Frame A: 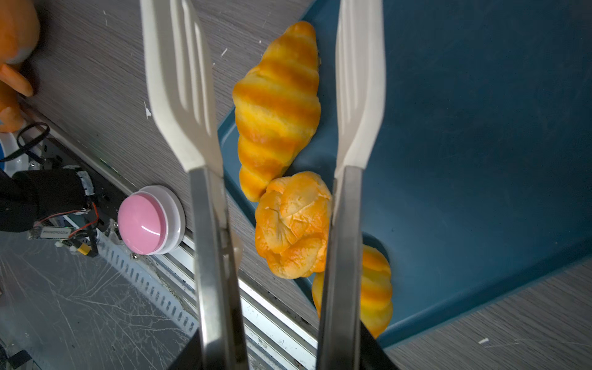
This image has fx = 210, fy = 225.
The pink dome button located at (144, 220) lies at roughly 24.7 cm from the camera.
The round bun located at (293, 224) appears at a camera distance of 17.3 cm.
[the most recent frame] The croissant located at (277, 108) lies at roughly 15.9 cm from the camera.
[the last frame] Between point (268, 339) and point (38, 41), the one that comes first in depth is point (268, 339).
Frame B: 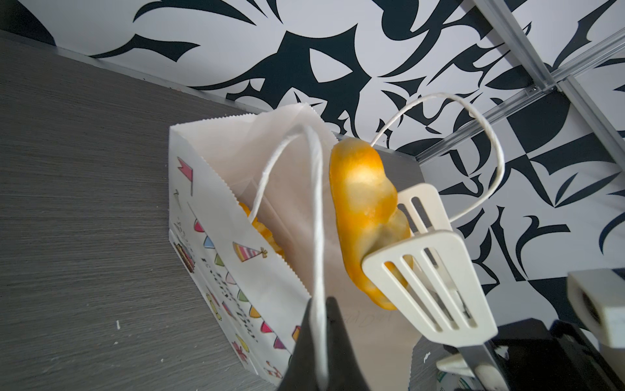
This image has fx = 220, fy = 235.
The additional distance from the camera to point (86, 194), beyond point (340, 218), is 16.6 cm.
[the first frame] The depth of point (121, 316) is 33.7 cm.
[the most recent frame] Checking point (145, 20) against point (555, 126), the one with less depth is point (145, 20).
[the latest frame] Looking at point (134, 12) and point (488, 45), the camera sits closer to point (134, 12).
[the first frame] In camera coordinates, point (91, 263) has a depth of 34.3 cm.
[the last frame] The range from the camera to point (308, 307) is 8.8 cm.
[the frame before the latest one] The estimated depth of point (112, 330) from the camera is 35.1 cm.
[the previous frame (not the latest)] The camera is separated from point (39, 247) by 38.9 cm.
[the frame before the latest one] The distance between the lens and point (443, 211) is 17.2 cm.
